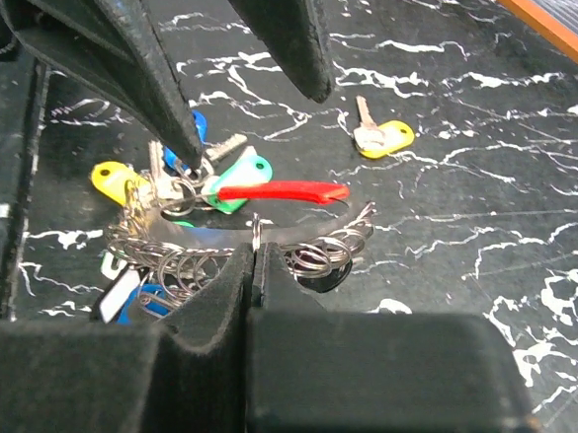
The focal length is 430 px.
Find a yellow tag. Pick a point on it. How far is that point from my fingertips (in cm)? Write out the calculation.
Where the fingertips would meet: pixel (256, 251), depth ≈ 14.9 cm
Yellow tag: pixel (111, 176), depth ≈ 25.5 cm
Ahead = object depth - fingertip depth = 25.5 - 14.9 = 10.6 cm
Right of the fingertips ≈ -9.3 cm
Down from the fingertips ≈ -3.2 cm
Total distance = sqrt(ahead^2 + right^2 + down^2) = sqrt(10.6^2 + (-9.3)^2 + (-3.2)^2) = 14.5 cm
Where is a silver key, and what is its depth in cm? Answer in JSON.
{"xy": [370, 136], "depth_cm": 30.5}
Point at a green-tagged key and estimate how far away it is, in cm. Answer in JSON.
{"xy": [251, 172], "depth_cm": 26.9}
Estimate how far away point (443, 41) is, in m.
0.38
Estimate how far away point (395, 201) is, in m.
0.29
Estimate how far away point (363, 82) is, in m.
0.34
